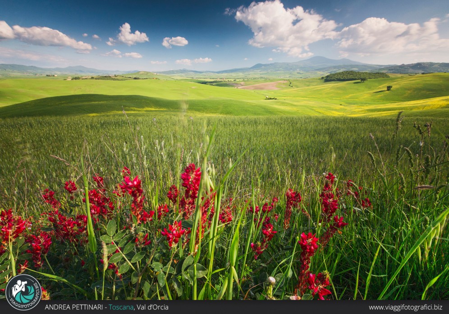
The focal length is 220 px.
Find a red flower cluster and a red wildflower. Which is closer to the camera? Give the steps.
Red flower cluster: pixel (305, 259), depth ≈ 36.6 cm
Red wildflower: pixel (39, 247), depth ≈ 41.3 cm
Comparison: 36.6 < 41.3
Closer: red flower cluster
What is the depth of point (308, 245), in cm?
35.4
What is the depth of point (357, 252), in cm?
51.3
